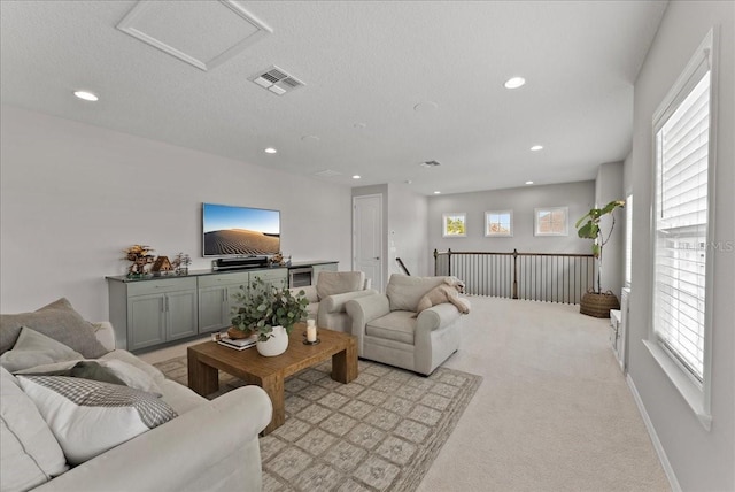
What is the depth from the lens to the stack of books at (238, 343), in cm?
257.0
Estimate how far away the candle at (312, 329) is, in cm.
266.6
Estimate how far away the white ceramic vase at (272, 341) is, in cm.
236.7
